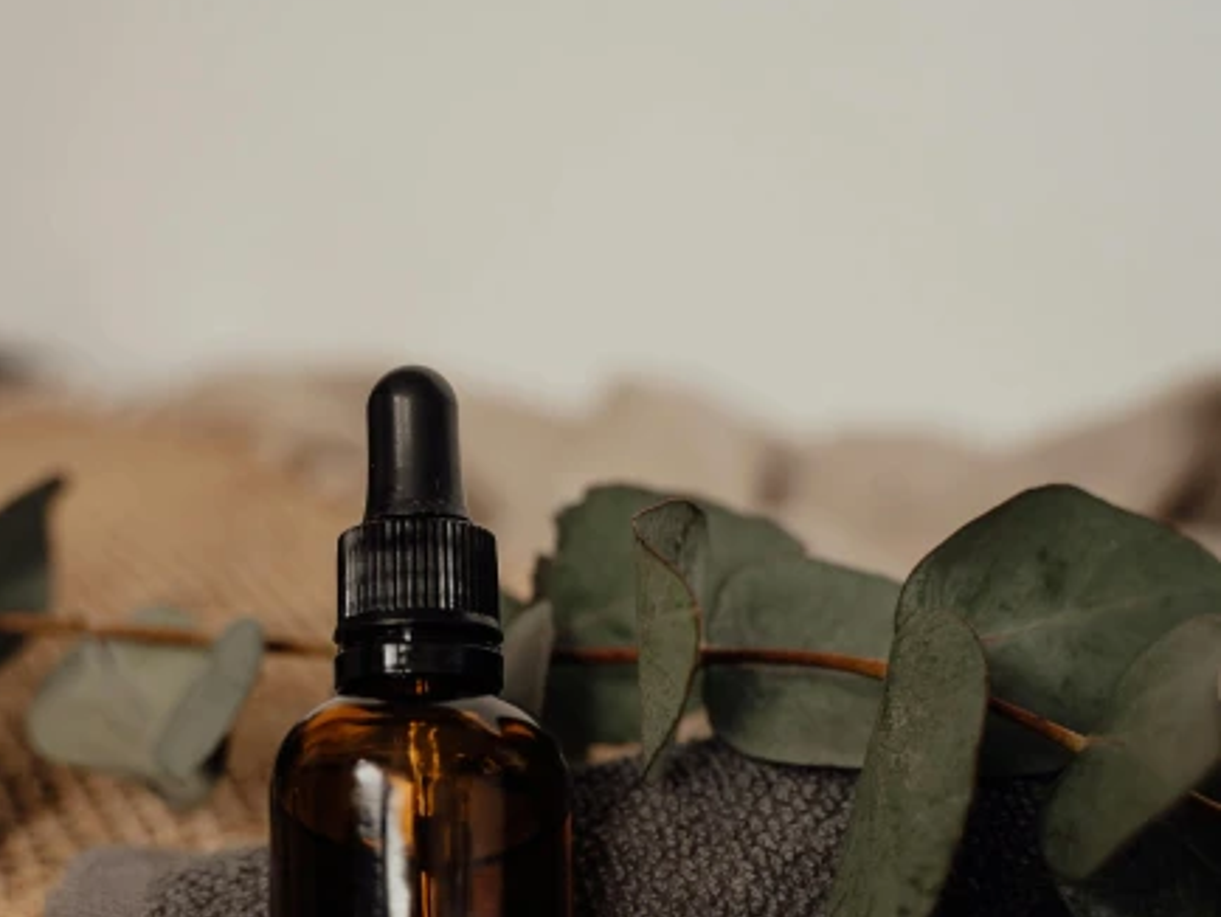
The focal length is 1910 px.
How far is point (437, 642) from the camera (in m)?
0.234
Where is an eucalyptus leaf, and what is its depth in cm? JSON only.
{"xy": [912, 786], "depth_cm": 21.9}
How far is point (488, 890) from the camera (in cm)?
22.5
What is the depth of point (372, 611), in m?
0.235
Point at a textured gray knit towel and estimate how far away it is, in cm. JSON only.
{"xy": [628, 912], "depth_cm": 25.6}
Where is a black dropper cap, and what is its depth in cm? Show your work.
Position in the image: (417, 549)
Edges: (412, 369), (420, 676)
Apparent size = √((420 − 412)² + (676 − 369)²) = 307 px
Actual size ≈ 3.8 cm
Distance from the camera = focal length × actual size / apparent size = 1910 × 3.8 / 307 = 23.6 cm
